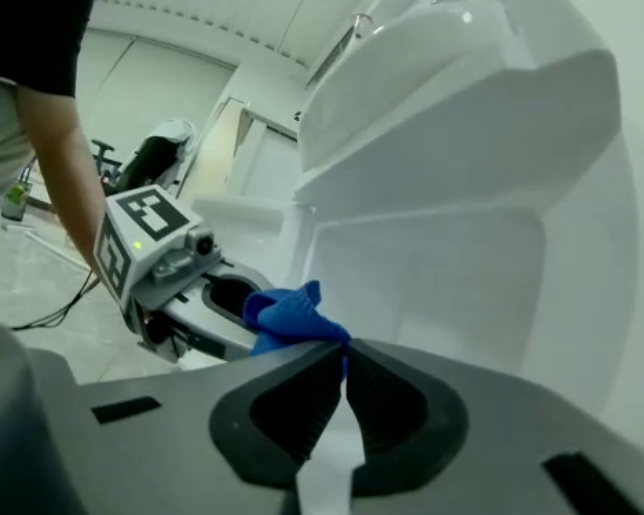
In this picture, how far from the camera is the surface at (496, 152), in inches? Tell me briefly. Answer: Measured from the camera, the surface at (496, 152) is 2.6 in away.
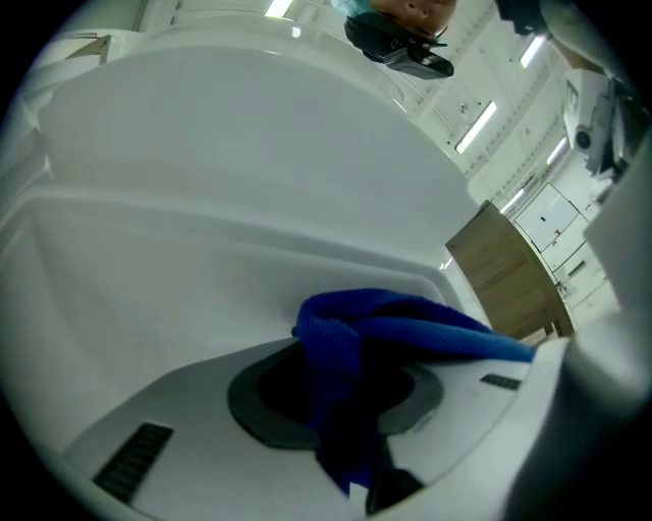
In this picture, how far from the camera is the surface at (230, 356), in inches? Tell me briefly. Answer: Measured from the camera, the surface at (230, 356) is 2.4 in away.
